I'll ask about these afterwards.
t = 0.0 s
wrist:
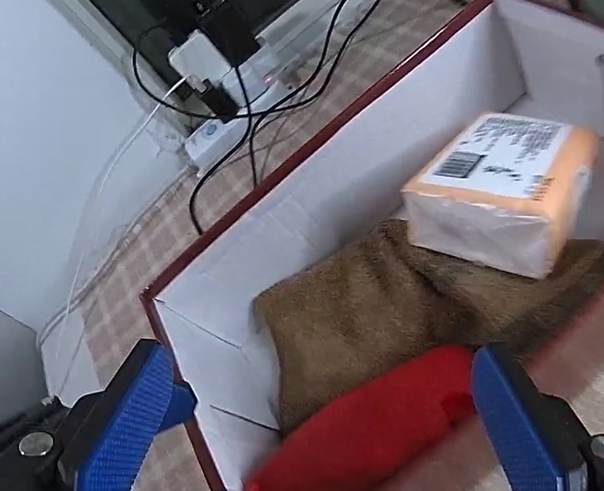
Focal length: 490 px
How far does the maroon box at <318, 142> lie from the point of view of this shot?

0.285 m

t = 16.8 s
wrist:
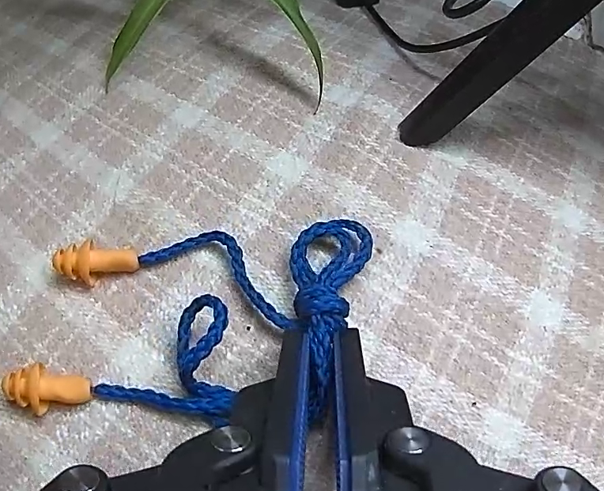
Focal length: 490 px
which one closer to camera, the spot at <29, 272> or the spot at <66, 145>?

the spot at <29, 272>

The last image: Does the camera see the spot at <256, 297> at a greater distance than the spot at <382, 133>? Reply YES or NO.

NO

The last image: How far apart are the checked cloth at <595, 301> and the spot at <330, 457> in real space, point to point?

0.095 m

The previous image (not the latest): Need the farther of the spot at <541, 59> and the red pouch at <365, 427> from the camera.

the spot at <541, 59>

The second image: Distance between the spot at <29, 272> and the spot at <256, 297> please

0.077 m

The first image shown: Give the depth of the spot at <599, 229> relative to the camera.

0.259 m

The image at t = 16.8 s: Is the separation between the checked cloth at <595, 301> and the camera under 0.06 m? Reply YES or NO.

NO

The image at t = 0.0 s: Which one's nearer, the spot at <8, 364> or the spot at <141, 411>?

the spot at <141, 411>

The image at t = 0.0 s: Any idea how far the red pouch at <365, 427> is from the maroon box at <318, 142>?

0.164 m

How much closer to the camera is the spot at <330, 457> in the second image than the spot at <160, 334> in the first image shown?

0.152 m

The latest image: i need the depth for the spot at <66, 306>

0.137 m

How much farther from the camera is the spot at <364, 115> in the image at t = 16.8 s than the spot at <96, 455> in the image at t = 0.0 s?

0.103 m

